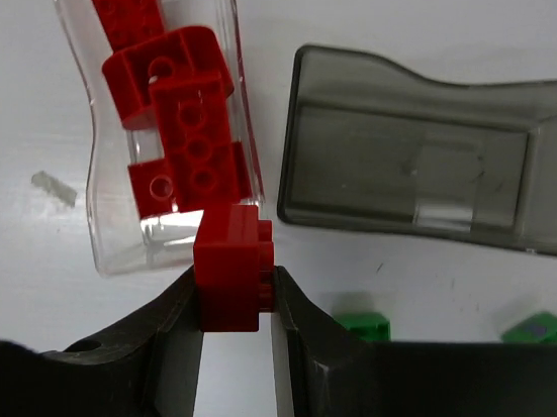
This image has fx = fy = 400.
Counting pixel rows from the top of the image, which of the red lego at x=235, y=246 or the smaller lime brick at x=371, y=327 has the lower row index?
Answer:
the red lego
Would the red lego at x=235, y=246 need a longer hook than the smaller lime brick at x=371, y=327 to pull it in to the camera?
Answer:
no
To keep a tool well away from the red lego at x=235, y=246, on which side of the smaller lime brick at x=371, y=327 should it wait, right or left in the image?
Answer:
right
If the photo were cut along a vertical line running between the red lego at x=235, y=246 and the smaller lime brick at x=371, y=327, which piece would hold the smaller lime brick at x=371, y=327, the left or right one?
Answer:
right
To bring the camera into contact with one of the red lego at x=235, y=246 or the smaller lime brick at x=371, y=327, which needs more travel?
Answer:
the smaller lime brick
